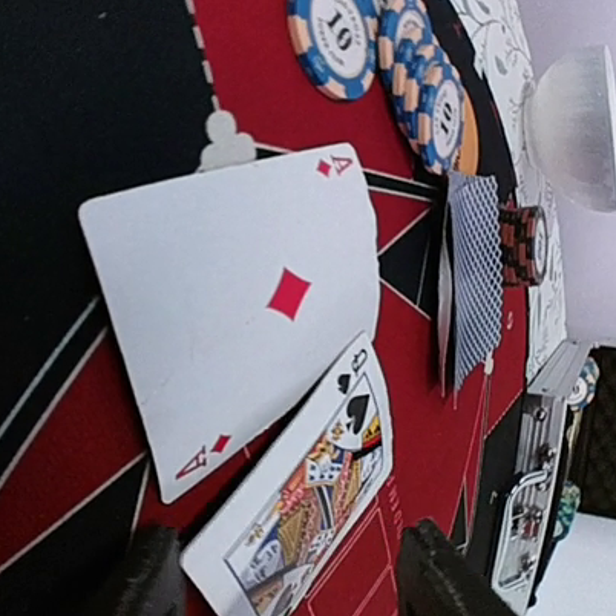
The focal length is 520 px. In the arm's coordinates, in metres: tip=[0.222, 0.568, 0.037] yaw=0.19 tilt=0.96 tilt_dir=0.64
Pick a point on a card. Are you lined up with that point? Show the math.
Card: pixel (255, 561)
Where the gripper would land if lowered vertically: (219, 517)
Error right in the image ≈ 0.010 m
Error up in the image ≈ -0.017 m
Image right, in the arm's axes = (cos(yaw), sin(yaw)) = (cos(0.19), sin(0.19)) = (0.982, 0.189)
Image up, in the arm's axes = (-sin(yaw), cos(yaw)) = (-0.189, 0.982)
Move = error right · image right + error up · image up = 0.010 · (0.982, 0.189) + (-0.017) · (-0.189, 0.982) = (0.013, -0.015) m
Goal = tip + move = (0.222, 0.568) + (0.013, -0.015) = (0.235, 0.553) m
Length of the move = √(0.013² + (-0.015)²) = 0.01985 m
Lined up (within 0.02 m)? 0.01985 < 0.02, so yes
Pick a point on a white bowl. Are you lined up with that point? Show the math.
White bowl: pixel (572, 106)
Where the gripper would land if lowered vertically: (219, 517)
Error right in the image ≈ 0.263 m
Error up in the image ≈ 0.140 m
Image right, in the arm's axes = (cos(yaw), sin(yaw)) = (cos(0.19), sin(0.19)) = (0.982, 0.189)
Image up, in the arm's axes = (-sin(yaw), cos(yaw)) = (-0.189, 0.982)
Move = error right · image right + error up · image up = 0.263 · (0.982, 0.189) + 0.140 · (-0.189, 0.982) = (0.232, 0.187) m
Goal = tip + move = (0.222, 0.568) + (0.232, 0.187) = (0.454, 0.755) m
Length of the move = √(0.232² + 0.187²) = 0.298 m
Lined up (within 0.02 m)? 0.298 ≥ 0.02, so no
